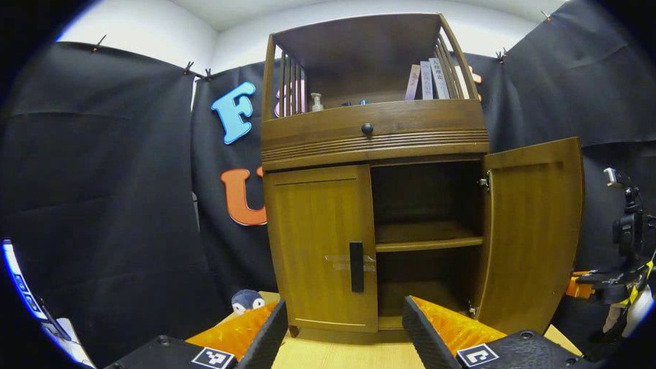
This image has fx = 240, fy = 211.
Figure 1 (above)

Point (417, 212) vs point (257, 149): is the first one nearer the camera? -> Yes.
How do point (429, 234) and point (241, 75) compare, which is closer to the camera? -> Point (429, 234).
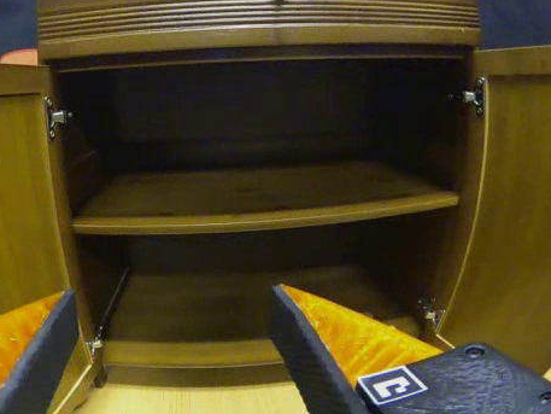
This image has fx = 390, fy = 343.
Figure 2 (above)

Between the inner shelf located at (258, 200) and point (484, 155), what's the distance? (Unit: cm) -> 31.0 cm.
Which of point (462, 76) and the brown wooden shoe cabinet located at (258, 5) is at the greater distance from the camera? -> Point (462, 76).
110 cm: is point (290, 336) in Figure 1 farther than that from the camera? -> No.
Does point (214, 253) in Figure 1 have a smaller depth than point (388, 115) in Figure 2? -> No.
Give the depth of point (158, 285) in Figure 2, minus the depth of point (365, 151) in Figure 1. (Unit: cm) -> 29.9 cm.
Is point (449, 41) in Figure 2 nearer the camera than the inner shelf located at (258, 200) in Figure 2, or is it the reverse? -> Point (449, 41) in Figure 2.
